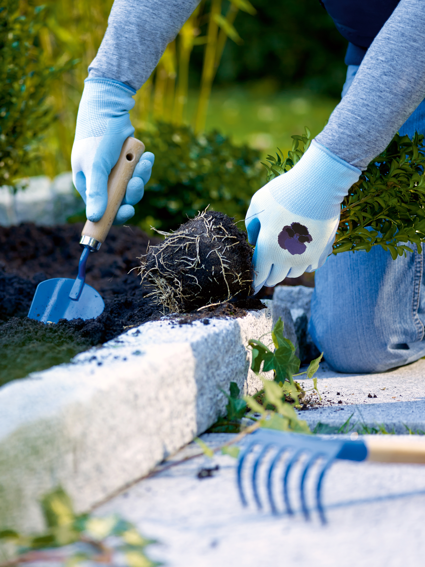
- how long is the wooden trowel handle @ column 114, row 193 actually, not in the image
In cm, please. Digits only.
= 15.3
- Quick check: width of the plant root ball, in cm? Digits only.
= 13.4
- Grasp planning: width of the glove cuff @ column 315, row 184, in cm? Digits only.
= 10.0
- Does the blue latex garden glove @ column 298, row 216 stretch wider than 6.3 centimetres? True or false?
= true
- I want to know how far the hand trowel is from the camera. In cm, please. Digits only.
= 102.9
